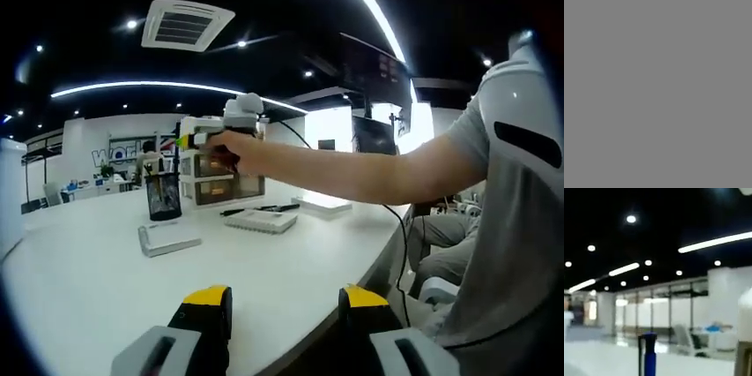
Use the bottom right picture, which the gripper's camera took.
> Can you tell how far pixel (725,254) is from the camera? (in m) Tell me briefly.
Approximately 4.8 metres.
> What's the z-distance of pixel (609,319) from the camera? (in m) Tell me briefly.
Roughly 5.4 metres from the viewpoint.
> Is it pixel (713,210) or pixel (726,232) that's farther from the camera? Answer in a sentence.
Pixel (726,232) lies farther out.
